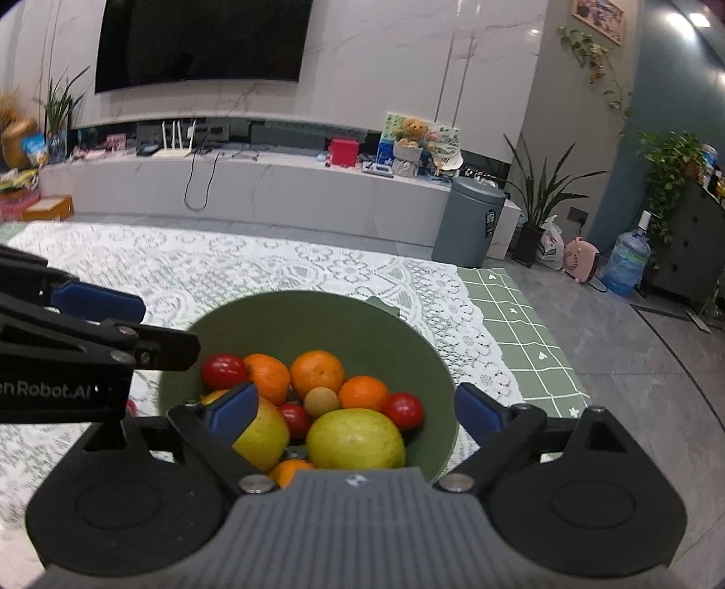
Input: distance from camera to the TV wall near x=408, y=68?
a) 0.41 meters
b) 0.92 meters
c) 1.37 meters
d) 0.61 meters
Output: c)
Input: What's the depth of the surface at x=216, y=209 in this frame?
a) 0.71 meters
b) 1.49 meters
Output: b)
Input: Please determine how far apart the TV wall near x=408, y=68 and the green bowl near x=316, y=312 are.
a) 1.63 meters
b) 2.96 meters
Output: a)
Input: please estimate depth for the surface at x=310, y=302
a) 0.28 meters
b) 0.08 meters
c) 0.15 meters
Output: a)
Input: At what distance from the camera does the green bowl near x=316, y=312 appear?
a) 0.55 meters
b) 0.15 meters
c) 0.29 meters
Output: c)
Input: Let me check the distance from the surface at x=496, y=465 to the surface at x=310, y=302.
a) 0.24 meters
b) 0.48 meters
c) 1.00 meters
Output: a)
